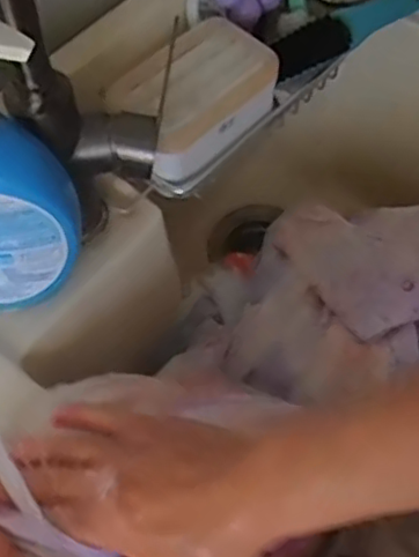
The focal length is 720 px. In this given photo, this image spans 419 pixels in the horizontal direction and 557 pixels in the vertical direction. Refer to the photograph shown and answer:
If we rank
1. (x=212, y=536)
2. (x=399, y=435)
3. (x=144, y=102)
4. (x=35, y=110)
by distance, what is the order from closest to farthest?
(x=399, y=435) < (x=212, y=536) < (x=35, y=110) < (x=144, y=102)

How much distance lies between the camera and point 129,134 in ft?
1.515

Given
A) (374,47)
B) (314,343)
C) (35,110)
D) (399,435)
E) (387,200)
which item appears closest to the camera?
(399,435)

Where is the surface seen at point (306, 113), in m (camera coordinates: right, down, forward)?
(0.101, -0.173, 0.750)

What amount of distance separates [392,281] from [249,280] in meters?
0.125

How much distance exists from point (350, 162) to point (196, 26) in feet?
0.844

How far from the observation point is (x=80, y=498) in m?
0.396

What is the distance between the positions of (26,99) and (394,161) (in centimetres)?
43.8

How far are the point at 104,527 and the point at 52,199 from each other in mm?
187

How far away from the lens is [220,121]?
1.760 feet

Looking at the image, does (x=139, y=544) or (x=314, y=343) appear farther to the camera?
(x=314, y=343)

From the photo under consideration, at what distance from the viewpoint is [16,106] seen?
418 mm

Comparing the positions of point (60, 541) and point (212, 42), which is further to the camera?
point (212, 42)

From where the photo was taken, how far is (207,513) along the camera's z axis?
36.8 cm

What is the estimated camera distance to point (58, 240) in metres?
0.445

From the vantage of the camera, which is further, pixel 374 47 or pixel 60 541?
pixel 374 47

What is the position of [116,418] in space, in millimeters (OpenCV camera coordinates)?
(-56, 85, 444)

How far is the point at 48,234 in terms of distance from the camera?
437mm

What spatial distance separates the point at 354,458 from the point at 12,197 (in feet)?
0.751

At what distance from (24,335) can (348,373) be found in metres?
0.251

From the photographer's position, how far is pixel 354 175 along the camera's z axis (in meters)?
0.773

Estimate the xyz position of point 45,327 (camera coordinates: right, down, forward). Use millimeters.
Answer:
(-109, 33, 490)

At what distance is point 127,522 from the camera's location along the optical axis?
381 mm
